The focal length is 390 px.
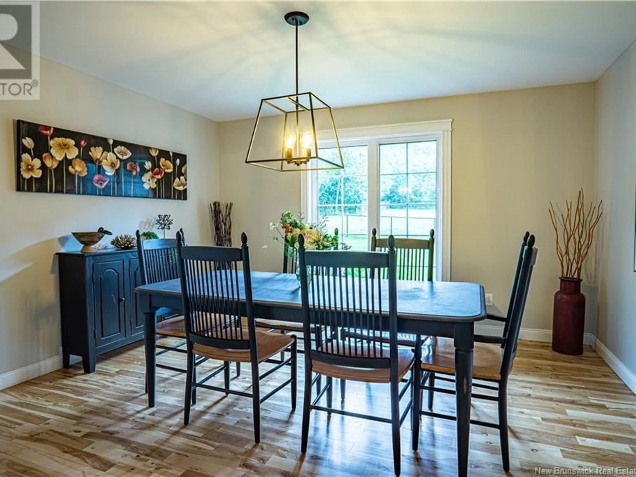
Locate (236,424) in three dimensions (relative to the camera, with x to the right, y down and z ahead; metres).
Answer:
(-0.50, 1.14, 2.41)

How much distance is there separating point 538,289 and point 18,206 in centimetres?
464

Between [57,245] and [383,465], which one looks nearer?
[383,465]

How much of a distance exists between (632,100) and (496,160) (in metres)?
1.23

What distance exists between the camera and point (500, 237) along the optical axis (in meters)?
4.05

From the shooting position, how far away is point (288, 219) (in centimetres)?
257

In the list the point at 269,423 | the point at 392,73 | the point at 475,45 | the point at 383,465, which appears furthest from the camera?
the point at 392,73

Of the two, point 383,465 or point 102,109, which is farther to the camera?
point 102,109

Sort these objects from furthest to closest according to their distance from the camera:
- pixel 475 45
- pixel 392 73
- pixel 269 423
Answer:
pixel 392 73, pixel 475 45, pixel 269 423

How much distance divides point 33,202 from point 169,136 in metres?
1.70

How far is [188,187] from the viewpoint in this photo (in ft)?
15.5

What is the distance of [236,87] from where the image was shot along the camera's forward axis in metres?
3.84

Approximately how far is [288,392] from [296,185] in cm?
266

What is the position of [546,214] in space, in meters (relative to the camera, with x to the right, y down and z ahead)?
(2.25, -0.23, 3.91)

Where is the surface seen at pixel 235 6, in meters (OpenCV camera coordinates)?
(-0.50, -1.40, 2.37)

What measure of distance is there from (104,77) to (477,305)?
3.66 metres

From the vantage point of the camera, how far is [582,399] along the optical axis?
272 centimetres

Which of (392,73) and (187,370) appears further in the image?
(392,73)

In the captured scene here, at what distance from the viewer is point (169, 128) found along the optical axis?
442 cm

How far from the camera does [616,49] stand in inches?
119

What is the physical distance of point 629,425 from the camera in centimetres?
238

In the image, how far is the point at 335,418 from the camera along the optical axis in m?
2.49

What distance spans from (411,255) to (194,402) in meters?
1.95
